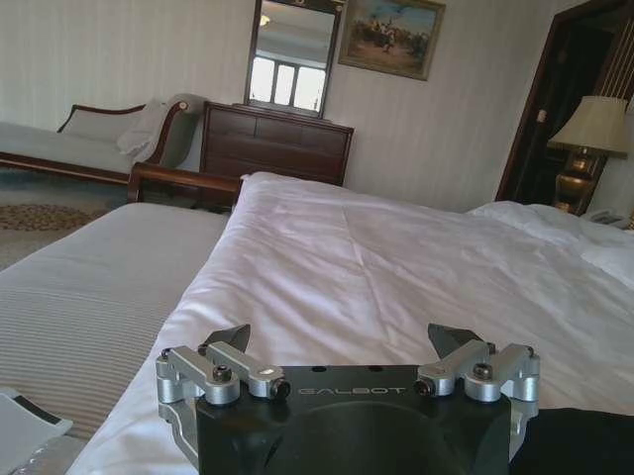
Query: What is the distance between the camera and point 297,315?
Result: 57.1 cm
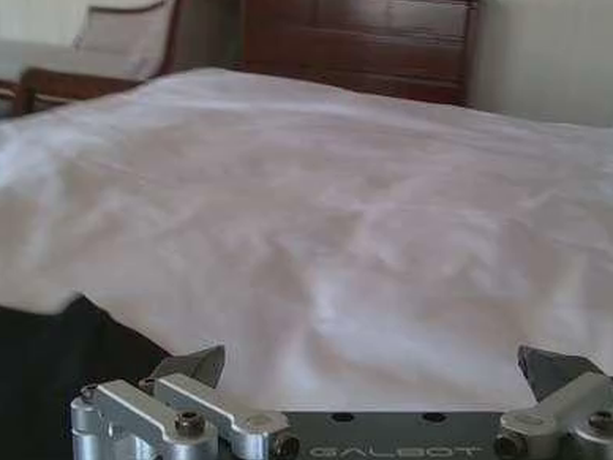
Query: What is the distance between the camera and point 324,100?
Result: 123.3 cm
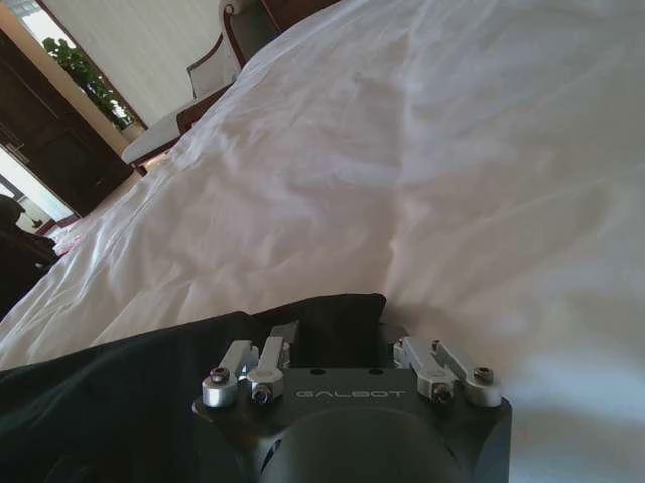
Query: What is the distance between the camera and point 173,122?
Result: 334.4 cm
